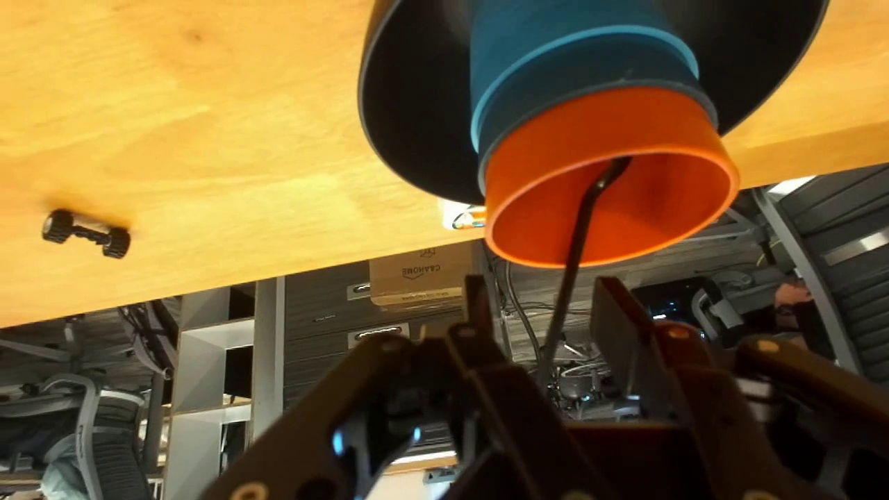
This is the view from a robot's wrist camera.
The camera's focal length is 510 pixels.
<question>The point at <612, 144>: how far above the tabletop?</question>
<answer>About 0.120m.</answer>
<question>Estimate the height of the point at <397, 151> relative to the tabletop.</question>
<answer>About 0.052m.</answer>
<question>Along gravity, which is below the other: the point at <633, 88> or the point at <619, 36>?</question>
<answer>The point at <619, 36>.</answer>
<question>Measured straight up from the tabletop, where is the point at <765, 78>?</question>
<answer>About 0.068m.</answer>
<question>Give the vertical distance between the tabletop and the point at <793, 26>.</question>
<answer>About 0.068m.</answer>
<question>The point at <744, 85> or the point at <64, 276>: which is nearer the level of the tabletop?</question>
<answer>The point at <64, 276>.</answer>
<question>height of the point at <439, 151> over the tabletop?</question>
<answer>About 0.043m.</answer>
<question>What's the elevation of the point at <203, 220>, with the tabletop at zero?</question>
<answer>About 0.000m.</answer>
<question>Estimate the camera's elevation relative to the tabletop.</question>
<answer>About 0.193m.</answer>
